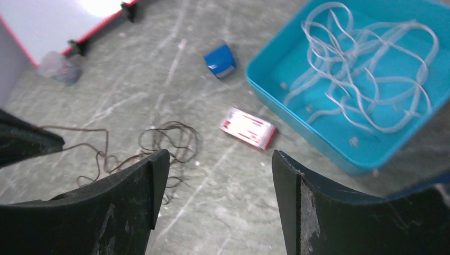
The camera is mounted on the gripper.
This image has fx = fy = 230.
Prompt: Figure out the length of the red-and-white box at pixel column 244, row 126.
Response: approx. 7.2 cm

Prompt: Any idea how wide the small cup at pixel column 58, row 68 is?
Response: approx. 5.2 cm

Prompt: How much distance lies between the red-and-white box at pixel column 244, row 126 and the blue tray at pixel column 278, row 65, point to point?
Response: approx. 10.6 cm

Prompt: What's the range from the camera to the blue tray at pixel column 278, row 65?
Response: approx. 33.7 cm

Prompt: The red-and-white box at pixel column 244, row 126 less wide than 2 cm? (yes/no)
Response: no

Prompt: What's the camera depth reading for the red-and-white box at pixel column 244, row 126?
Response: approx. 31.4 cm

